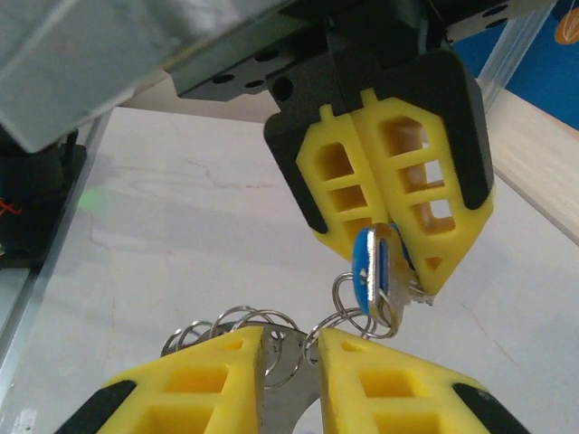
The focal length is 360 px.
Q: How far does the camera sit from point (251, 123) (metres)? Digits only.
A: 0.626
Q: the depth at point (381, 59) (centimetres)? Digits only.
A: 7.8
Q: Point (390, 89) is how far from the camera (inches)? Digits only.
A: 3.2
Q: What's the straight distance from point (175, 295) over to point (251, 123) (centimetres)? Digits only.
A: 39.1
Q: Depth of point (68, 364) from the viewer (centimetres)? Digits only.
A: 25.0
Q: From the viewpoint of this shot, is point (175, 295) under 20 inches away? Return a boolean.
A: True
